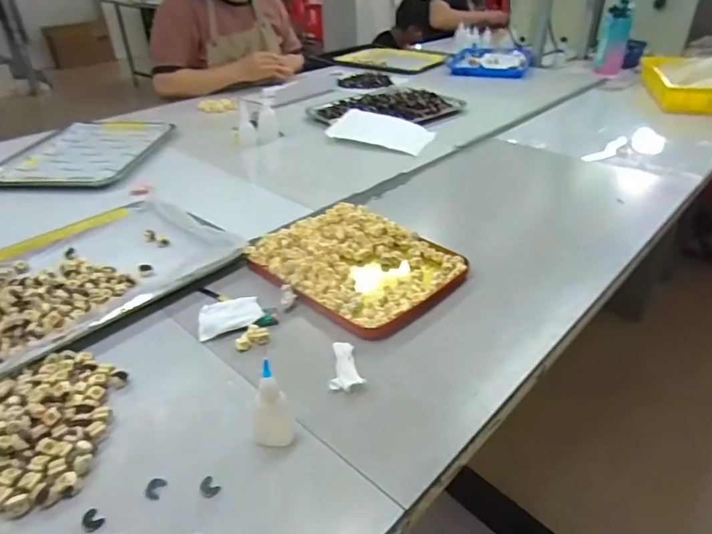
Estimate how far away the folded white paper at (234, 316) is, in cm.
57.8
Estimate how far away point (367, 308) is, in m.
0.637
